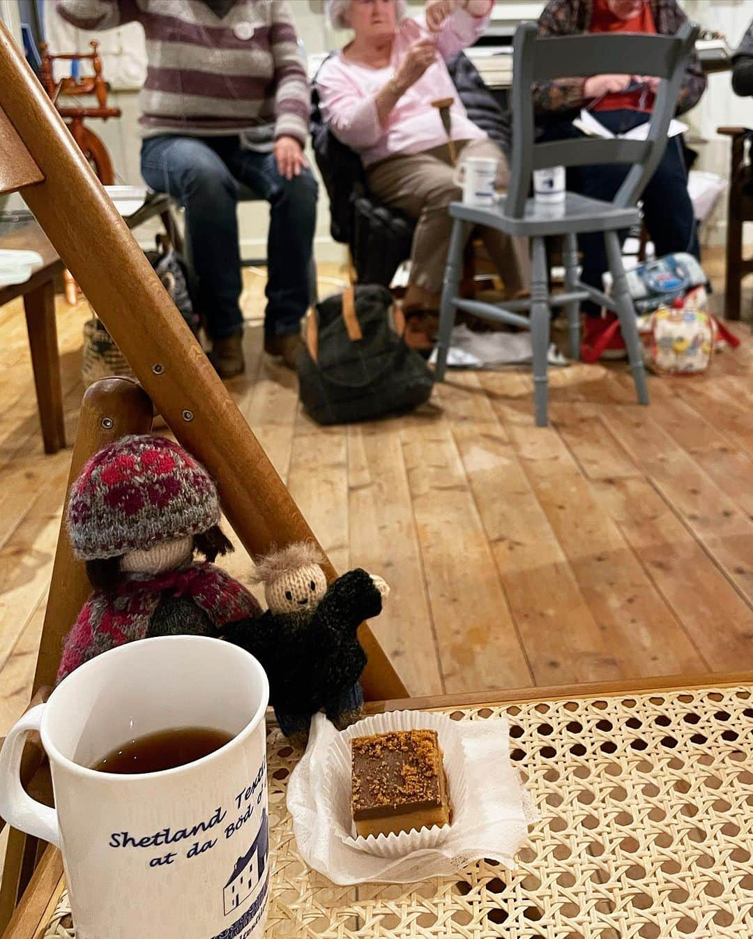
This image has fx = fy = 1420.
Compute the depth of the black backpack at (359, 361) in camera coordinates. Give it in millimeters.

The black backpack at (359, 361) sits about 3962 mm away.

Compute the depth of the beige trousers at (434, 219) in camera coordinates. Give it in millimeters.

The beige trousers at (434, 219) sits about 4579 mm away.

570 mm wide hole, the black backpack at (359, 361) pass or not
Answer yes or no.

yes

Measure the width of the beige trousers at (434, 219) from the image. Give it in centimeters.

That'd be about 42.4 cm.

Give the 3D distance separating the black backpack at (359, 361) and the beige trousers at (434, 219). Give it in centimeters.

About 83.1 cm, straight-line.

